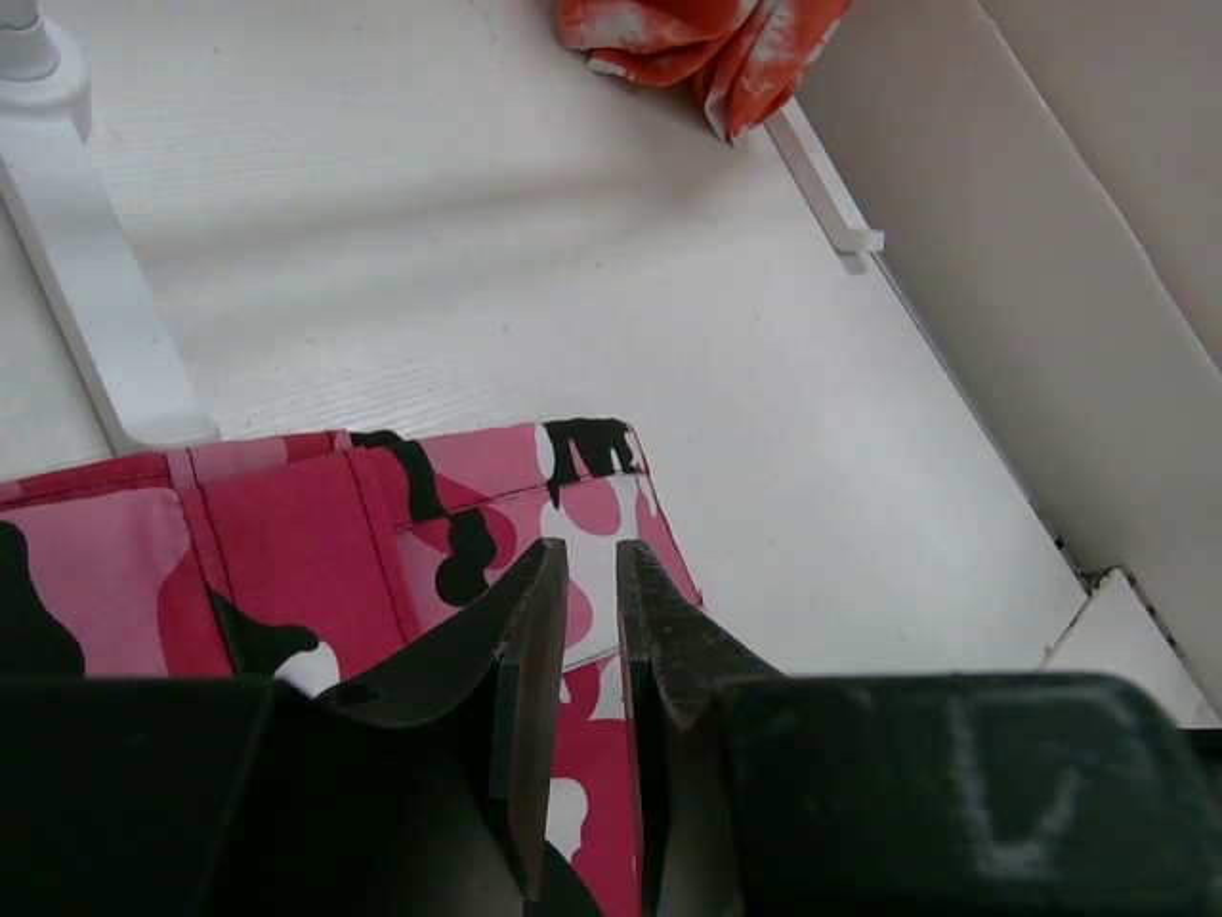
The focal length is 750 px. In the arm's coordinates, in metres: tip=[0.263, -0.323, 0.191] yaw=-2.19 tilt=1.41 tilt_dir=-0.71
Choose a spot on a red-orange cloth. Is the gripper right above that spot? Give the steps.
Red-orange cloth: pixel (749, 52)
Going straight down, the gripper lands at: (367, 708)
Gap right in the picture ~ 0.159 m
Gap up in the picture ~ 0.411 m
Picture right, in the arm's axes = (cos(yaw), sin(yaw)) = (cos(-2.19), sin(-2.19)) = (-0.580, -0.814)
Picture up, in the arm's axes = (-sin(yaw), cos(yaw)) = (0.814, -0.580)
Move = gap right * picture right + gap up * picture up = 0.159 * (-0.580, -0.814) + 0.411 * (0.814, -0.580) = (0.242, -0.368) m
Goal = tip + move = (0.263, -0.323) + (0.242, -0.368) = (0.505, -0.691) m
Length of the move = sqrt(0.242**2 + (-0.368)**2) = 0.440 m
Lined up (within 0.02 m)? 0.440 >= 0.02, so no
